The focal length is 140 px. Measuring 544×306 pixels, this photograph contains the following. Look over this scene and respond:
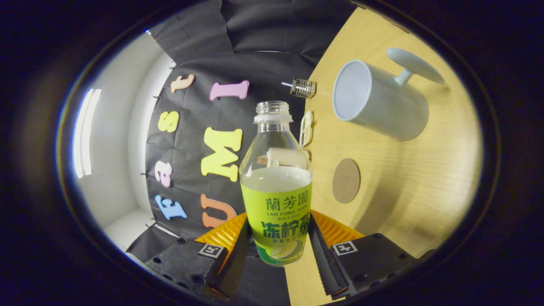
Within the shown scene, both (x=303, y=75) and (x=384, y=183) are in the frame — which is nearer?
(x=384, y=183)

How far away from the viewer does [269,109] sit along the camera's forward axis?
0.107m

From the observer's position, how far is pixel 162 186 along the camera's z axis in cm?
80.4

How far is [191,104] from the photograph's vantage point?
29.49 inches

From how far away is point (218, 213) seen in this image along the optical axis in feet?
2.583

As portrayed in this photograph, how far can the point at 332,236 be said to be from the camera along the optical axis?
3.29 inches

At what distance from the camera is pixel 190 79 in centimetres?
70.9

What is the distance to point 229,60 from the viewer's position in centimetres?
69.5

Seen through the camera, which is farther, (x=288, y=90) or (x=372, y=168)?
(x=288, y=90)

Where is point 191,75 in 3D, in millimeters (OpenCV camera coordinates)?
(-647, -707, 705)

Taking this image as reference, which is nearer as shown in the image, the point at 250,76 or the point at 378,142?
the point at 378,142

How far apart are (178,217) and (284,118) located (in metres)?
1.234

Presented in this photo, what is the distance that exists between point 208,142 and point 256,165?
31.07 inches

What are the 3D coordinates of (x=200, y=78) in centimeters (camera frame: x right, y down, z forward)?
(-54.1, -63.6, 71.4)

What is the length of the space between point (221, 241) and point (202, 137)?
2.749 feet

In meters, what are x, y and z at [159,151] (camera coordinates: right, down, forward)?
(-0.925, -0.041, 0.786)

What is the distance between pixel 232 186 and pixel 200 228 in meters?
0.542

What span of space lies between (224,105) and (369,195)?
2.817ft

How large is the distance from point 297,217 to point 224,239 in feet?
0.212

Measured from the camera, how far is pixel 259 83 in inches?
28.40

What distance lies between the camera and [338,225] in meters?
0.098
